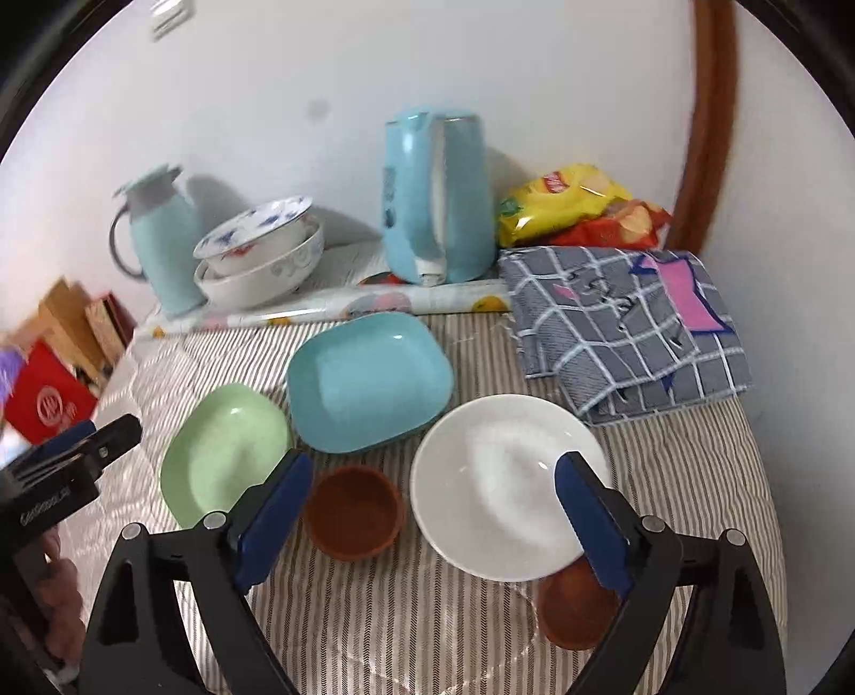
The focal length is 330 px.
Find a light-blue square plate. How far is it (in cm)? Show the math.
Location: (375, 377)
Edge pixels: (291, 408), (445, 354)
Size in the image = sqrt((445 - 291)**2 + (408 - 354)**2) = 163 px
Actual size ~ 14.3 cm
Depth = focal length * actual size / size in the image = 330 * 14.3 / 163 = 29.0 cm
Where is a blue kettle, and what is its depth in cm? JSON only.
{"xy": [437, 141], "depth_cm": 23.8}
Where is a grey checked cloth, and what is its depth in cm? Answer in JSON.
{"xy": [636, 334], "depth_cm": 27.4}
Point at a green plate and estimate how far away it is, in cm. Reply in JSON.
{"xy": [235, 435], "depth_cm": 26.0}
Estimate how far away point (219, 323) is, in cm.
36.4
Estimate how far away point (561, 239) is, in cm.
37.1
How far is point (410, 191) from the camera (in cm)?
25.1
